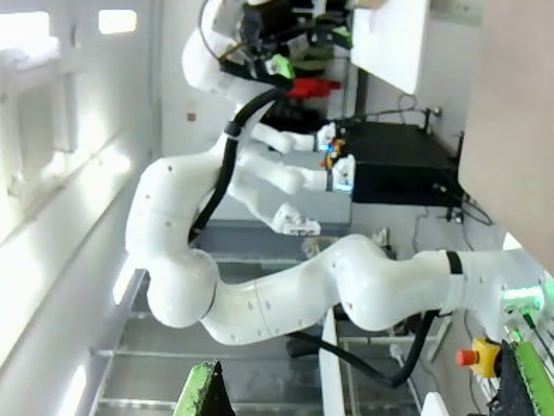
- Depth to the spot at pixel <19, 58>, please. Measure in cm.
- Somewhere near 251.9 centimetres.
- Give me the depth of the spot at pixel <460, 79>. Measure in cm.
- 295.8 centimetres.
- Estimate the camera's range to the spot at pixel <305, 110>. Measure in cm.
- Somewhere near 583.2 centimetres.
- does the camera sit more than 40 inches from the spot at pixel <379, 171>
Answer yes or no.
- Yes
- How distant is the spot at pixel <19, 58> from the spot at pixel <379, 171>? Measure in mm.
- Approximately 2068 millimetres.
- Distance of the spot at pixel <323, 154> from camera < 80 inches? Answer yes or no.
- No
